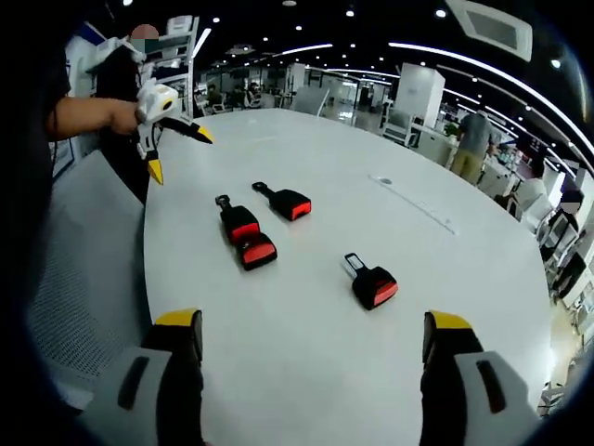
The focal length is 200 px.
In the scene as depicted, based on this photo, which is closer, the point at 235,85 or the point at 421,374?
the point at 421,374

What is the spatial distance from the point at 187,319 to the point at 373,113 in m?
6.31

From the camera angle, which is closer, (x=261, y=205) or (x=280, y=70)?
(x=261, y=205)

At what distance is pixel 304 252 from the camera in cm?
29.8

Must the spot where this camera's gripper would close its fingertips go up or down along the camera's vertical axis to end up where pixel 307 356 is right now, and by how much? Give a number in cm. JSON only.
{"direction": "down", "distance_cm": 7.8}

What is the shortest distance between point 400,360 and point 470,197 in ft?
2.42

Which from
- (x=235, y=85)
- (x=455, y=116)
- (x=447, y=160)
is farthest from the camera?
(x=235, y=85)

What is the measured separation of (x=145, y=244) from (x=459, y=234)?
68.2 centimetres

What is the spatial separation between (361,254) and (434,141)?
10.309ft

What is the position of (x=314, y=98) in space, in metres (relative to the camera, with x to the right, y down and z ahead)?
(0.092, -1.222, 1.572)

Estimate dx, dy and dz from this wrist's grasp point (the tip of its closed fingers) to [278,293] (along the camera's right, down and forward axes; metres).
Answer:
(-0.037, 0.023, 0.114)

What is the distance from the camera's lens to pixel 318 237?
0.33 metres

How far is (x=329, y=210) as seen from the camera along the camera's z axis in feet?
1.28

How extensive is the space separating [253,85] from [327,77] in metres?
2.53

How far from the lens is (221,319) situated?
0.658ft

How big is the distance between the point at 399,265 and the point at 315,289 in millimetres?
149

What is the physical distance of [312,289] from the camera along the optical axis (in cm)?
24.8

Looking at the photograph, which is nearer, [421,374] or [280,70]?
[421,374]

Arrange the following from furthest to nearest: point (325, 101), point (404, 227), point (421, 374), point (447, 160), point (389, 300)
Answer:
1. point (447, 160)
2. point (325, 101)
3. point (404, 227)
4. point (389, 300)
5. point (421, 374)

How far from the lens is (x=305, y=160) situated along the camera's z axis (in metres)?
0.60

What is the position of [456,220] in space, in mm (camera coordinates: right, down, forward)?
(416, -17, 421)

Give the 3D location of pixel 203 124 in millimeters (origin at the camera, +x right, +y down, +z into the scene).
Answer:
(-683, -691, 1073)

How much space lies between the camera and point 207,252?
0.909ft

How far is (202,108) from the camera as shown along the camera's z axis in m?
4.00

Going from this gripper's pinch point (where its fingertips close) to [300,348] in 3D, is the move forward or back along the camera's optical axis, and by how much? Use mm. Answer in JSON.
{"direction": "forward", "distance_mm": 60}

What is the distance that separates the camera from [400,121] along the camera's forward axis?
2555 millimetres

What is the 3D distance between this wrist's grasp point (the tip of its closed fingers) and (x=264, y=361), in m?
0.10
